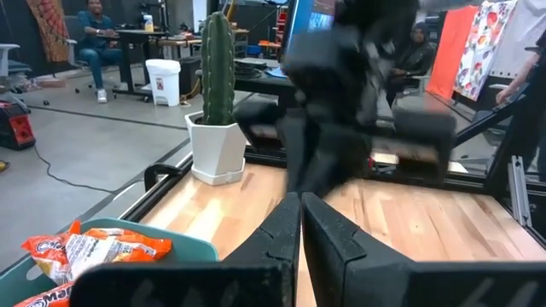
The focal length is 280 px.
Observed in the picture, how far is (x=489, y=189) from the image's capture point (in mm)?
641

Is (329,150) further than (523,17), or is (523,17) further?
(523,17)

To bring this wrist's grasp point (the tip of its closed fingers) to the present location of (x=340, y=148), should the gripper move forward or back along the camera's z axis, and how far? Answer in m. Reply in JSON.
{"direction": "forward", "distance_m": 0.103}

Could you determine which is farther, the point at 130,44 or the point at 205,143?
the point at 130,44

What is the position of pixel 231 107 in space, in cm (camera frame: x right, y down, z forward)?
(-9.5, -10.4, 59.9)

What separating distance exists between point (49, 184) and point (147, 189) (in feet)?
6.571

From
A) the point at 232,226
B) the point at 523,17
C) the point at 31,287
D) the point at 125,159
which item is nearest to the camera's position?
the point at 31,287

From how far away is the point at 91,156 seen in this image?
8.063ft

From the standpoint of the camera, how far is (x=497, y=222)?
1.821ft

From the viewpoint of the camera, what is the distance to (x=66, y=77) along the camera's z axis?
14.934 ft

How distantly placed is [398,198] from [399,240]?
0.483 ft

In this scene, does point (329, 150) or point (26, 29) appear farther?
point (26, 29)

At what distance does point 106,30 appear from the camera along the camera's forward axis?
3599mm

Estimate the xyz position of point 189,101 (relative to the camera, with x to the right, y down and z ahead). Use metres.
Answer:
(-1.255, -0.795, 4.049)

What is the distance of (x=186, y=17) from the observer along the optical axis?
461.6 cm

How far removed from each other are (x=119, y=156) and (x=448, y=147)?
277.1cm

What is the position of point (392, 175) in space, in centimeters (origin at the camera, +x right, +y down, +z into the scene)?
(28.5, 4.7, 66.9)

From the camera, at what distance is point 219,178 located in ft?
2.006

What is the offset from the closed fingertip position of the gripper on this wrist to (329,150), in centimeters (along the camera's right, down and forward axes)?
(3.2, -2.3, 10.5)

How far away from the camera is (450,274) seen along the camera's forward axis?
35 mm

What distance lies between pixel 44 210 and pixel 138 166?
71.8cm

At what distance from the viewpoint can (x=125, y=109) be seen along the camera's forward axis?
367.0 centimetres

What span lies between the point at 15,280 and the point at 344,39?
39.6 centimetres

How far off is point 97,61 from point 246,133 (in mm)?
4291

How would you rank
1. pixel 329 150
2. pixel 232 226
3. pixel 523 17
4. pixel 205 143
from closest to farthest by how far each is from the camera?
1. pixel 329 150
2. pixel 232 226
3. pixel 205 143
4. pixel 523 17

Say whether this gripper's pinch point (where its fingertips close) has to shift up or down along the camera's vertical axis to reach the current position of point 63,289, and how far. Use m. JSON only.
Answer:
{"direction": "down", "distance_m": 0.108}

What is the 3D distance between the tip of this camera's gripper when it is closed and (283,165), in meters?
0.599
